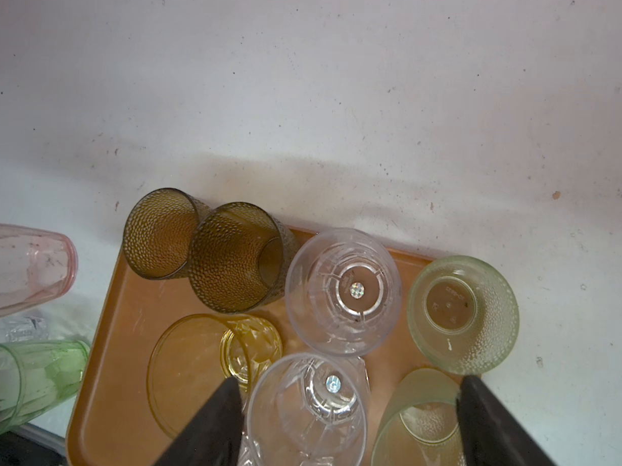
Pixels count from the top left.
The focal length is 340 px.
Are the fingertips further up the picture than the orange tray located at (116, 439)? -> yes
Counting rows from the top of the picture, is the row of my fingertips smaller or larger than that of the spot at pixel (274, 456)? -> smaller
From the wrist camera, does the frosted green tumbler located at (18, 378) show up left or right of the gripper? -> left
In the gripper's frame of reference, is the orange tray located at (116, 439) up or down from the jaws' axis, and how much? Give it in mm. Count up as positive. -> -270
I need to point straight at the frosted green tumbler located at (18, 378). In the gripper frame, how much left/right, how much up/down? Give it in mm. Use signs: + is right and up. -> [-289, -181]
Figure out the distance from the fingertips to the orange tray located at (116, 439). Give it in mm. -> 383
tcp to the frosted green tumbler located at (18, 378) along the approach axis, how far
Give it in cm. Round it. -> 15
